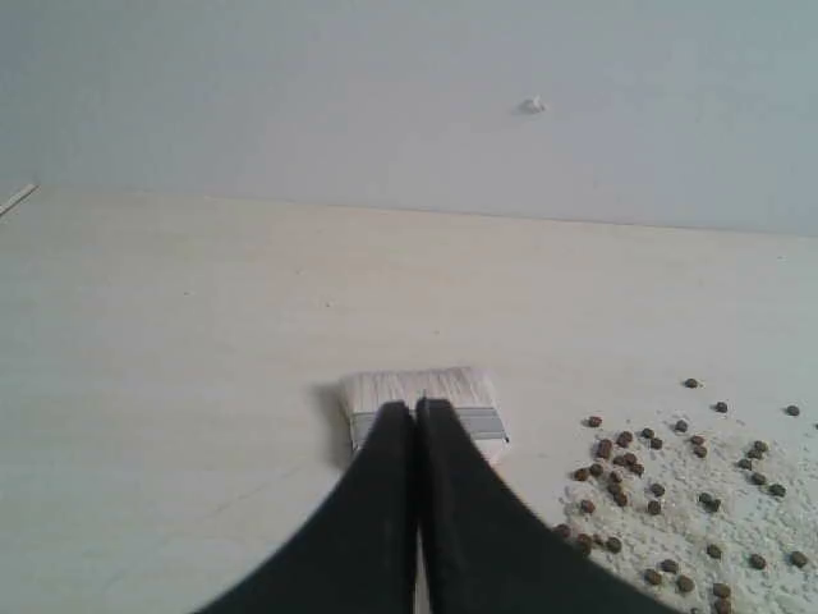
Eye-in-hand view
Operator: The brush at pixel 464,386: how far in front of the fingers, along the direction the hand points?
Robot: 28.3 cm
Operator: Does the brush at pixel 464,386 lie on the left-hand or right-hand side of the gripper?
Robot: right
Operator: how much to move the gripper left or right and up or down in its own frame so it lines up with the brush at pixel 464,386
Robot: right: 3.8 cm; down: 15.3 cm
